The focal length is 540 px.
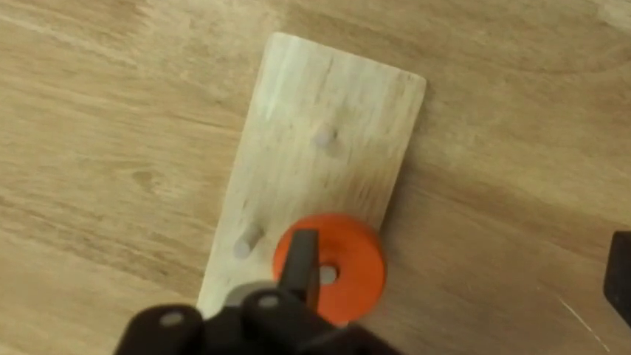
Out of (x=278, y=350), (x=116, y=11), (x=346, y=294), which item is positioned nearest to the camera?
(x=278, y=350)

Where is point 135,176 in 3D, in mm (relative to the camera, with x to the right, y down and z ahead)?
(-64, 0, 201)

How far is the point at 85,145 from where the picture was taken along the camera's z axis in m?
0.201

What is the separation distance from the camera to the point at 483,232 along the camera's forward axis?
194 mm

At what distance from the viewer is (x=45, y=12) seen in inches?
7.59

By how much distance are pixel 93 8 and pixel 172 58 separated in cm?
3.0

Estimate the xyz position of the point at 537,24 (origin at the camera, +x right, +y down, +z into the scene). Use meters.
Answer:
(0.075, -0.052, 0.178)

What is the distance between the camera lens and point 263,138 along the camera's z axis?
183 millimetres

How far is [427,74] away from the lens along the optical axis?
0.185m

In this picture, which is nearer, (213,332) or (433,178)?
(213,332)

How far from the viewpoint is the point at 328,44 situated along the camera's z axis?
0.610 feet

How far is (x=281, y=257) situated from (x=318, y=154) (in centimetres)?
3.7

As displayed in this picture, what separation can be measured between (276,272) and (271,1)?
90 mm

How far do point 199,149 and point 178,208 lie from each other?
0.024 metres

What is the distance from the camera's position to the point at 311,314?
11.1 cm

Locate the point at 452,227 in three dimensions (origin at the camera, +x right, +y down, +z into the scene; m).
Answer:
(0.050, 0.018, 0.194)

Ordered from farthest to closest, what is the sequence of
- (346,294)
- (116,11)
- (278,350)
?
(116,11), (346,294), (278,350)

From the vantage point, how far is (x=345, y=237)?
0.169 metres

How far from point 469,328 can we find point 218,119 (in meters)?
0.121

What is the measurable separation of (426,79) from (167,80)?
9.0cm

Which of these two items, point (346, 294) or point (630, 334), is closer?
point (346, 294)

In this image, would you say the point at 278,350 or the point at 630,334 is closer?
the point at 278,350

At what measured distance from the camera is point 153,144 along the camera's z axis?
19.8 cm
